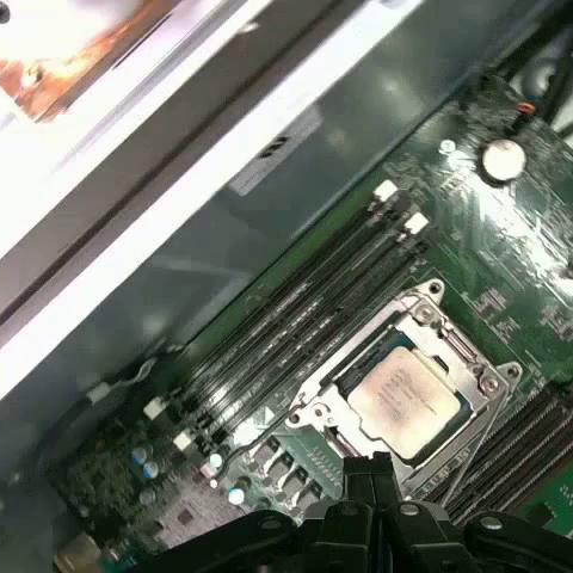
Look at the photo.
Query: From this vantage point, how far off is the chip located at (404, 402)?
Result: 226 mm
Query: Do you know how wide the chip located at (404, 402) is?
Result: 44 mm
